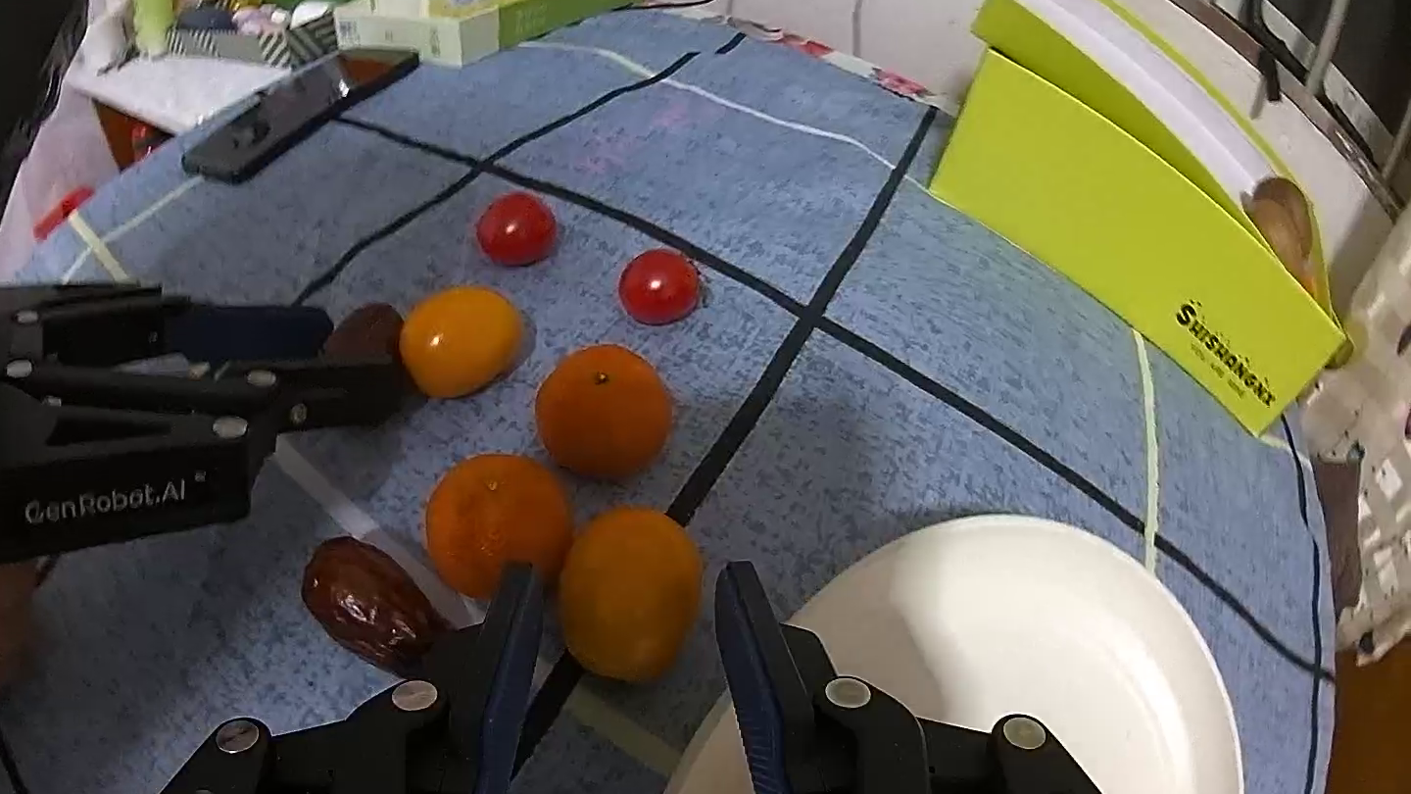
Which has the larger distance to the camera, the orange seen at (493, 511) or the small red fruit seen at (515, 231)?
The small red fruit.
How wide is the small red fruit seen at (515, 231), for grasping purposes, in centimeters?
2.8 cm.
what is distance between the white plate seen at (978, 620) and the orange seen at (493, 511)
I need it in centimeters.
13.0 cm.
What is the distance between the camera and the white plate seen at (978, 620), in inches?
5.4 in.
